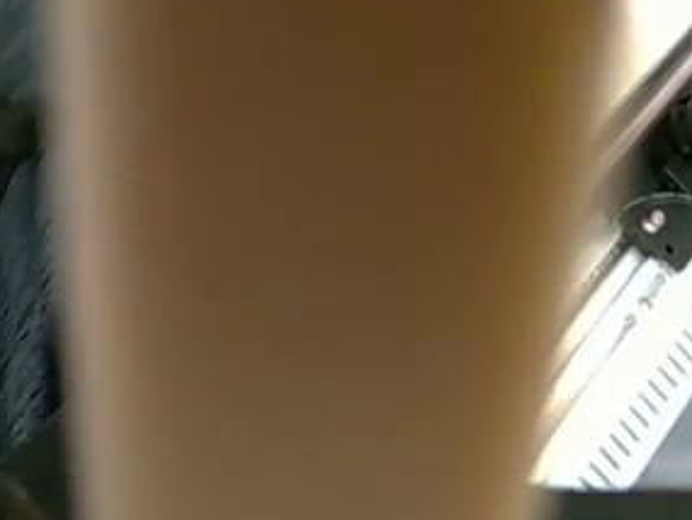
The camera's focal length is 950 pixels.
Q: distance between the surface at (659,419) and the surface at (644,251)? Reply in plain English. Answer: The surface at (659,419) and the surface at (644,251) are 9.9 centimetres apart.
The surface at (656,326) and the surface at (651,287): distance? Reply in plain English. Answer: Measured point to point, the surface at (656,326) and the surface at (651,287) are 2.4 centimetres apart.
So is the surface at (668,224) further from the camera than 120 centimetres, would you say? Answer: No.
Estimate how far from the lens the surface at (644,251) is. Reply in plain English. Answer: The camera is separated from the surface at (644,251) by 59.4 centimetres.
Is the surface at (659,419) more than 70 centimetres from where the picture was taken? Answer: No.
